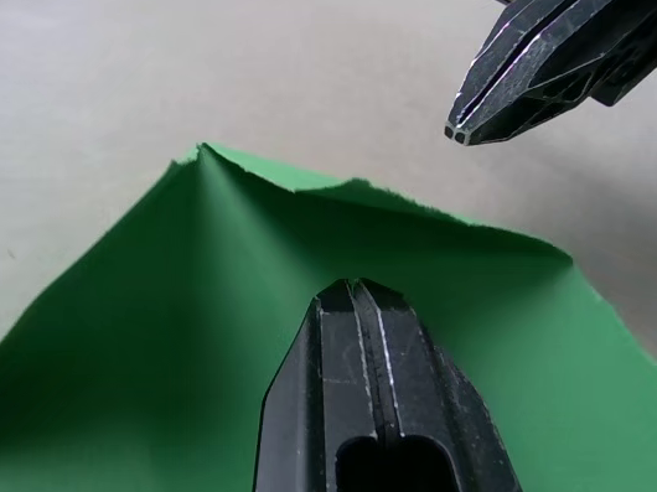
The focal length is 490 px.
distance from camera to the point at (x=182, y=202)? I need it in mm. 119
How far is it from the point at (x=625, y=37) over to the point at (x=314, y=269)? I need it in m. 0.099
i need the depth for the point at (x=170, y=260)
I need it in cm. 10.6
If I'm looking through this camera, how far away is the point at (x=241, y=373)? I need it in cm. 9.2
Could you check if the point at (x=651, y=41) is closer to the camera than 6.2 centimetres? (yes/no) no
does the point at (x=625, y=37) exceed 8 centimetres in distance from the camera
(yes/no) yes
